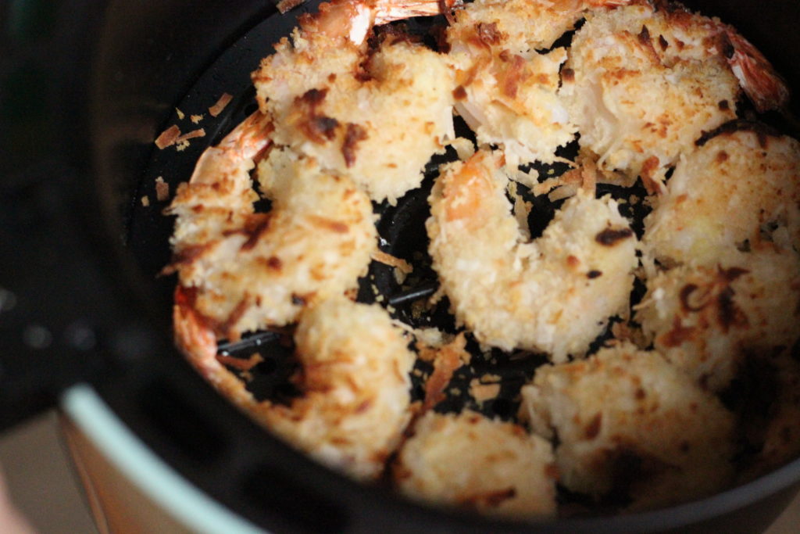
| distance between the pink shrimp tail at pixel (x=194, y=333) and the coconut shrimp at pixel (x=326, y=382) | 4 cm |
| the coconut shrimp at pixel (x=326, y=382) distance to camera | 28 cm |
